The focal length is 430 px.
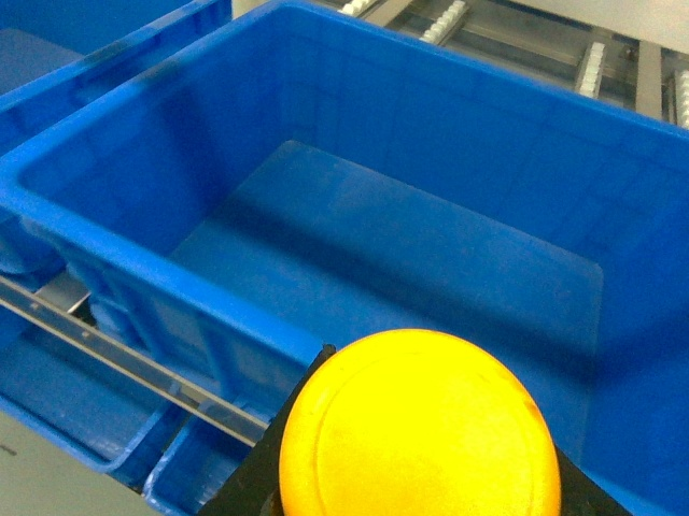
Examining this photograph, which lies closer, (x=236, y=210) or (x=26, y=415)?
(x=236, y=210)

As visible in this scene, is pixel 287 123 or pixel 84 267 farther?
pixel 287 123

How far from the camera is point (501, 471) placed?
0.063 meters

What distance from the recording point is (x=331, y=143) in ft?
1.696

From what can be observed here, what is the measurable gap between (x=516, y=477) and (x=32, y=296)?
41.1 centimetres

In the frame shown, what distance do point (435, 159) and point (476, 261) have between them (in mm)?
119

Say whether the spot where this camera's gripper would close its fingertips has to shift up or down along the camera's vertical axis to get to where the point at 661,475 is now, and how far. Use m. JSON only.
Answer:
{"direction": "down", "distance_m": 0.102}

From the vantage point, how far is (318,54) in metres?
0.440

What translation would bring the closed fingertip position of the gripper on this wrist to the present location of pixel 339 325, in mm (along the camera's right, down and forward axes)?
(-19, 32, 298)

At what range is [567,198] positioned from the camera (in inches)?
16.91

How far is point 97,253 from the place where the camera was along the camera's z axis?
8.64 inches

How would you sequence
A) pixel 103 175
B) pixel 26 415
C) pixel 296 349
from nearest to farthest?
1. pixel 296 349
2. pixel 103 175
3. pixel 26 415

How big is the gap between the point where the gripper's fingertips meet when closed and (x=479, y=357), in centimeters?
3.5

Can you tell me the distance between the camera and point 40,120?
0.309 m

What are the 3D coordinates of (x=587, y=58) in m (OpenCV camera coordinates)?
(0.461, -0.405, 0.836)

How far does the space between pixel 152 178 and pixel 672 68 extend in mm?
984

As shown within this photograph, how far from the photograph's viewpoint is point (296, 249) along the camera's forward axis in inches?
17.52

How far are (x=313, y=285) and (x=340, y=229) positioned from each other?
3.03 inches

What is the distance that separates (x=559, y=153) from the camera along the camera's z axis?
0.401m

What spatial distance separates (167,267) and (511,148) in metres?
0.341

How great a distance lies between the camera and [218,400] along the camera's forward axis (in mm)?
323

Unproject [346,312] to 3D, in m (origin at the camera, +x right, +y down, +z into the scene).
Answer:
(-0.004, 0.044, 0.409)

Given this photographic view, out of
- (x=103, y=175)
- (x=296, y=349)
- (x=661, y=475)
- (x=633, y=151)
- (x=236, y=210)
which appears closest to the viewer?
(x=296, y=349)

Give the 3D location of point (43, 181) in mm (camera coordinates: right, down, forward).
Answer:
(-187, -52, 263)

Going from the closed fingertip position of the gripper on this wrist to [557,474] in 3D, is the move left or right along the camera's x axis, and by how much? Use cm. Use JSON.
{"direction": "right", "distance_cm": 2.1}

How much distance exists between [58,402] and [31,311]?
1.835 feet
